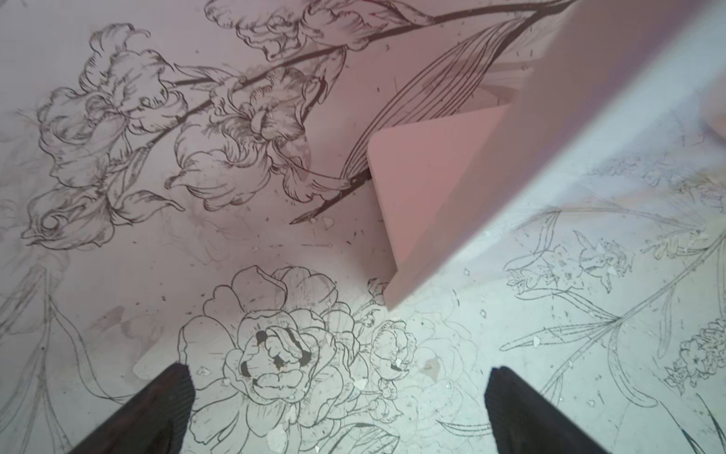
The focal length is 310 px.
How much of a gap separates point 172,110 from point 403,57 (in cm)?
16.0

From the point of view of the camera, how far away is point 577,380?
0.209 m

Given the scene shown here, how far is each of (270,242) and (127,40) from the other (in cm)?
16.0

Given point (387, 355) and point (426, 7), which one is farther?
point (426, 7)

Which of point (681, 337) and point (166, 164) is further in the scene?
point (681, 337)

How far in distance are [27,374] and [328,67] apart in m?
0.247

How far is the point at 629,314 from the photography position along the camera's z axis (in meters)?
0.218

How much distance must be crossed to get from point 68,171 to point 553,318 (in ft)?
1.038

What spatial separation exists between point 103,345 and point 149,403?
13.9 cm

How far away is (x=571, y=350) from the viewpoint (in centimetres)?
21.0

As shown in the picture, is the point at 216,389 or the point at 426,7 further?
the point at 426,7

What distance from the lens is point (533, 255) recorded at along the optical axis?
0.700ft

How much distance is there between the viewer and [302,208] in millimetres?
196

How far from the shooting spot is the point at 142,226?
182mm

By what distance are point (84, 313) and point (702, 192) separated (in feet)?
1.344

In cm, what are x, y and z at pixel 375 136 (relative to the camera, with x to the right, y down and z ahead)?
(0.7, -5.5, 20.0)

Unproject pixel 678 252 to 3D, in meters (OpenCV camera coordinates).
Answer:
(0.212, 0.015, 0.227)

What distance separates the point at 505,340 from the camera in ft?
0.673

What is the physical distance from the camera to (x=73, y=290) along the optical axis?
17.3 centimetres

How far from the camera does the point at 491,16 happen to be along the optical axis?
227 millimetres

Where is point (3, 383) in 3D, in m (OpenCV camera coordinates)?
(-0.201, 0.082, 0.164)
